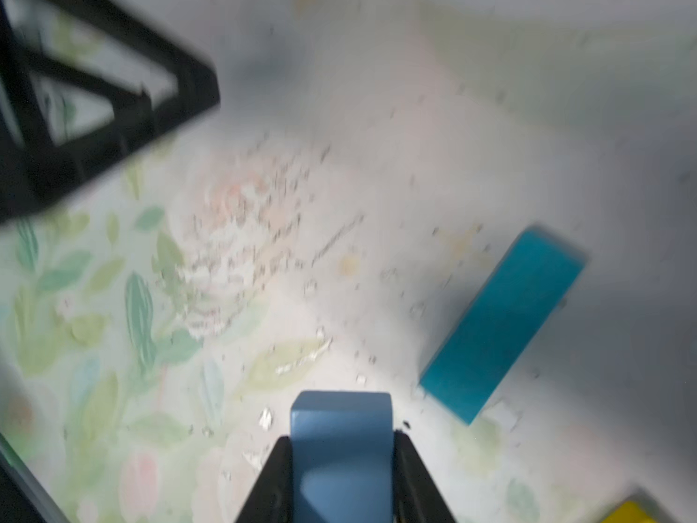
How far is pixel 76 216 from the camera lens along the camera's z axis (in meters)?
0.230

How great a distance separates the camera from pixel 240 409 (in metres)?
0.191

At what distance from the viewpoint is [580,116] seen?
0.173 metres

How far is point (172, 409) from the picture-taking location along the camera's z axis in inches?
7.83

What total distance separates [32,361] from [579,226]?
370 millimetres

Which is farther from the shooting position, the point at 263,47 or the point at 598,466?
the point at 263,47

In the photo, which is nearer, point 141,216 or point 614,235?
point 614,235

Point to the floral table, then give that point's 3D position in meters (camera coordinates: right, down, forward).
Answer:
(221, 292), at (-0.083, 0.019, 0.201)

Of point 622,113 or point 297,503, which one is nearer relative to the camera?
point 297,503

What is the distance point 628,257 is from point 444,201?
0.089 meters

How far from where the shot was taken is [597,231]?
16.5 centimetres

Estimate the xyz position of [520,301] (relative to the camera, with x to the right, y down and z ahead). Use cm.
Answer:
(8.0, 1.8, 15.5)

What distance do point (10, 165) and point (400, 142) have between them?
170 millimetres

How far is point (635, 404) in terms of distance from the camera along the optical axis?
0.155 m

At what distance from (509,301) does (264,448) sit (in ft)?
0.512

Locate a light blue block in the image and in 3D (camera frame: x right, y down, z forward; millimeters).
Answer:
(342,466), at (-2, 49, 81)

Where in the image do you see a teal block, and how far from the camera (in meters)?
[504, 321], 0.155 meters

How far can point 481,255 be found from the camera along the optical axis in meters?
0.175

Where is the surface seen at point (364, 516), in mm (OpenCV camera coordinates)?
(4, 61, 81)

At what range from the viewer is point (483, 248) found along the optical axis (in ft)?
0.575
